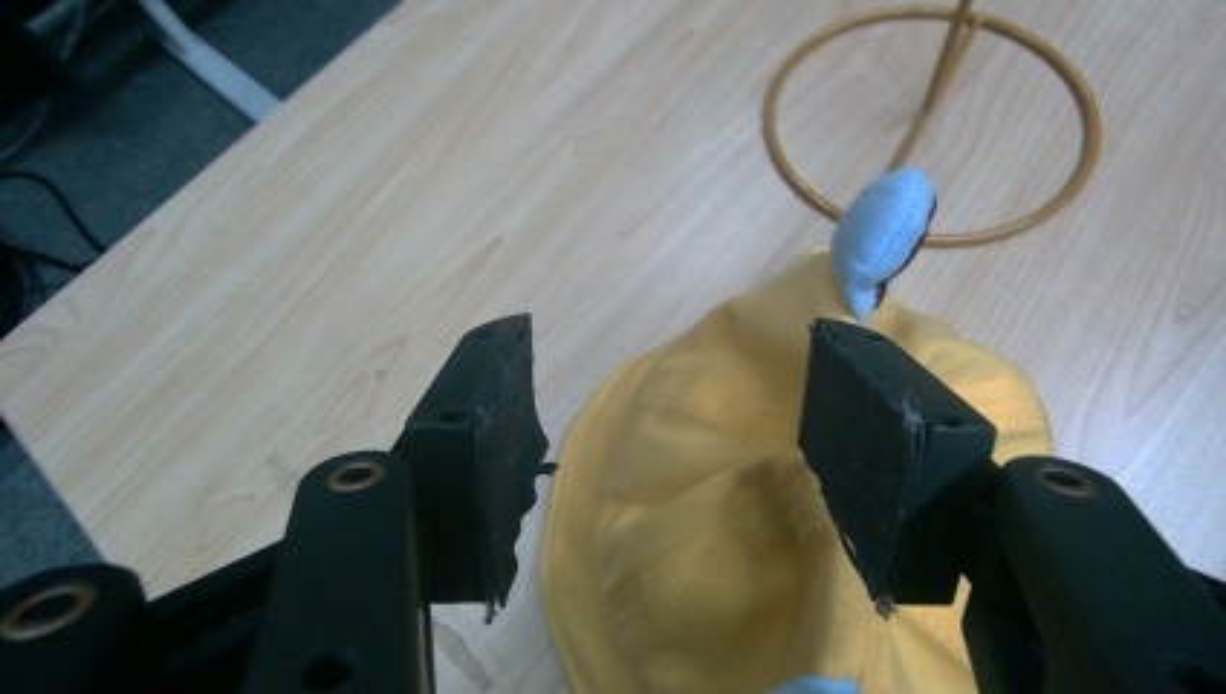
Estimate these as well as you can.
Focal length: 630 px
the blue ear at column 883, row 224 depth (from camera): 13.8 cm
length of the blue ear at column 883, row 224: 3.1 cm
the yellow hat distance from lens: 15.8 cm
